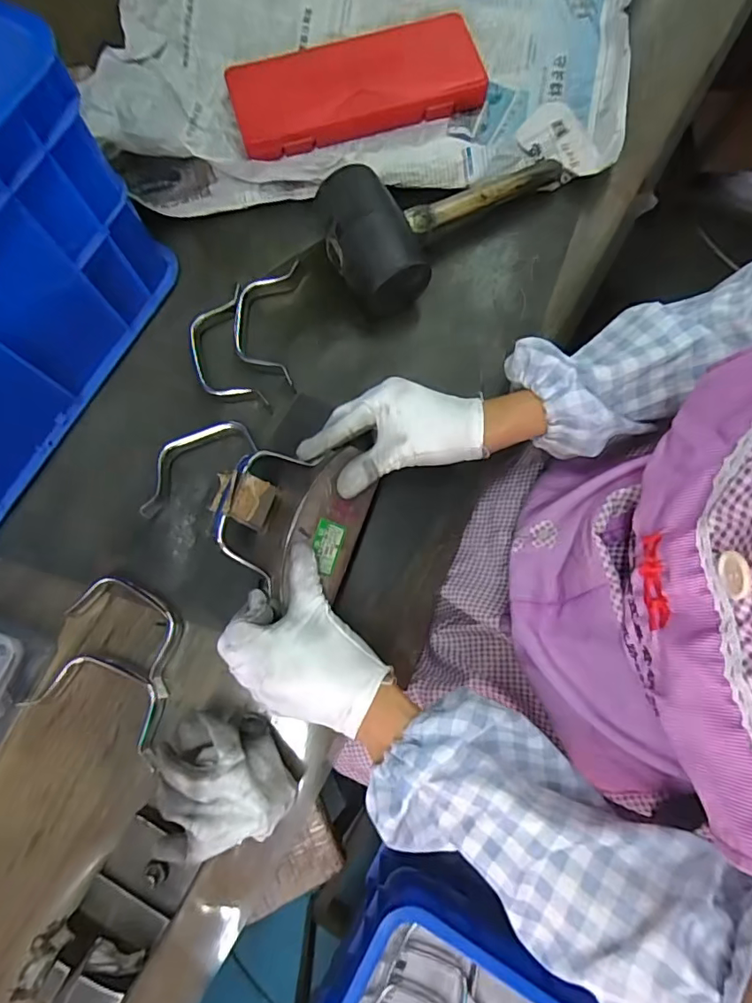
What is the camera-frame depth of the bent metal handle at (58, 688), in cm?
40.6
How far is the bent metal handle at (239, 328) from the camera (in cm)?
48.2
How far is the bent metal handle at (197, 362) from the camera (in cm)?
47.1
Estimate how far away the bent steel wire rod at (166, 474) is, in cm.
45.3
